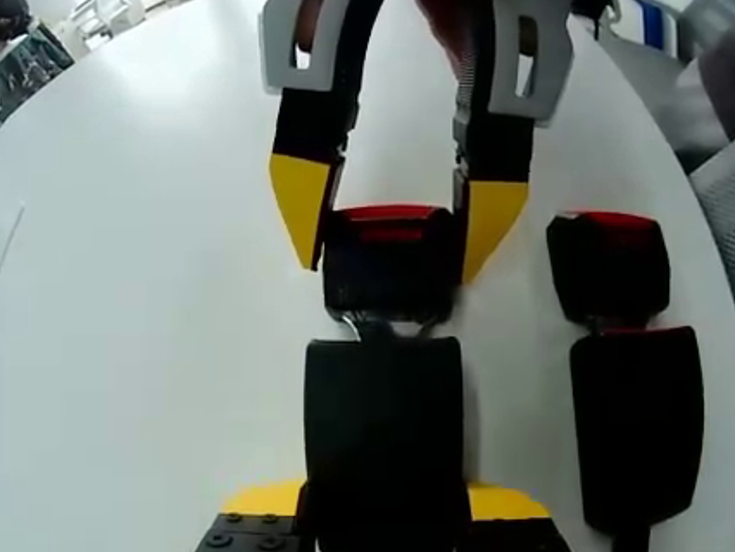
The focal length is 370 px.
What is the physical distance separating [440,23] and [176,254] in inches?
6.71

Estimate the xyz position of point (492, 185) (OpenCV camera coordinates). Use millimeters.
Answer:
(42, -32, 118)

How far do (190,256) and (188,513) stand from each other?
0.129 metres

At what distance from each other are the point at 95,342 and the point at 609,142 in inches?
13.16

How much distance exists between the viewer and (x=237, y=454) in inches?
5.30

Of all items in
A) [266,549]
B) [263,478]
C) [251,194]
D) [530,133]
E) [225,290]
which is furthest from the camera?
[251,194]

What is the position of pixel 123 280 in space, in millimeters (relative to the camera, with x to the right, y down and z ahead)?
(-143, 0, 180)

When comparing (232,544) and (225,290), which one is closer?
(232,544)

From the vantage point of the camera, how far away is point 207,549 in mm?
58

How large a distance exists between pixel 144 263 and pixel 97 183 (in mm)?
116

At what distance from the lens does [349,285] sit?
0.446ft

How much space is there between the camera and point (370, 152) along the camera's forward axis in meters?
0.195

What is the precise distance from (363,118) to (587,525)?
242 millimetres

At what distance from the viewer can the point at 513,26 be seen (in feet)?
0.291

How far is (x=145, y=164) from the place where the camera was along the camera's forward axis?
222mm

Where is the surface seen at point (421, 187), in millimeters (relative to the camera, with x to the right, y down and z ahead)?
(27, -45, 181)

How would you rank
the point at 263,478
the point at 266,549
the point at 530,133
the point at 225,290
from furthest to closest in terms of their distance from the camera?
the point at 225,290 → the point at 263,478 → the point at 530,133 → the point at 266,549

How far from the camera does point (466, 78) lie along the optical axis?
0.110 metres

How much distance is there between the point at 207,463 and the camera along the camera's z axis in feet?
0.439

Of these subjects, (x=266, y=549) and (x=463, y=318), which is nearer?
(x=266, y=549)

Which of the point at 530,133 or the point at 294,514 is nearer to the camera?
the point at 294,514

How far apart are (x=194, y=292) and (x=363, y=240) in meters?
0.094

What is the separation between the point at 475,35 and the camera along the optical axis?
0.098 meters
